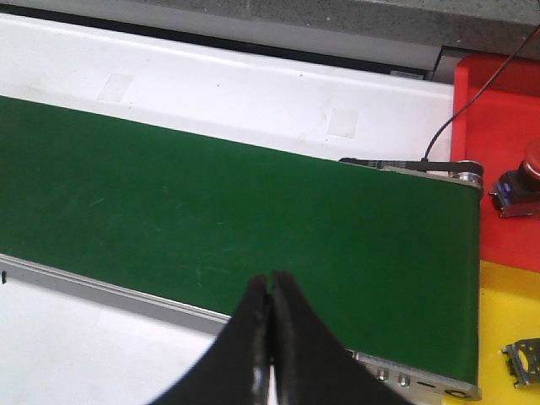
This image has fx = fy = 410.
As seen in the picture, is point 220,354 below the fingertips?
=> Yep.
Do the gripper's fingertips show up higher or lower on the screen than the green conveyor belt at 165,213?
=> In the photo, the gripper's fingertips appear lower than the green conveyor belt at 165,213.
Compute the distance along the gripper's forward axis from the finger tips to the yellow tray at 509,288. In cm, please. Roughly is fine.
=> The yellow tray at 509,288: 20 centimeters.
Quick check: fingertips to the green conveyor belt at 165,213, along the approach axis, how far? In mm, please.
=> It's 206 millimeters.
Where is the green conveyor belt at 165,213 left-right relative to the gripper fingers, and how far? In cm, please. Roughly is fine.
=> 9 centimeters to the left or so.
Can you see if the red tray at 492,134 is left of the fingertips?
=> nope
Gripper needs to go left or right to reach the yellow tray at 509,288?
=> Confirmed: right.
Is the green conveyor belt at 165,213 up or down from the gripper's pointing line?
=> You'd move down.
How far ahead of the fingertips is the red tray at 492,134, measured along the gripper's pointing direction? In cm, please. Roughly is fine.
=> 34 centimeters.
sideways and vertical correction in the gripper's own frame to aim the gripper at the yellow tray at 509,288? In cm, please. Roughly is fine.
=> The gripper should go 20 centimeters to the right and 13 centimeters down.
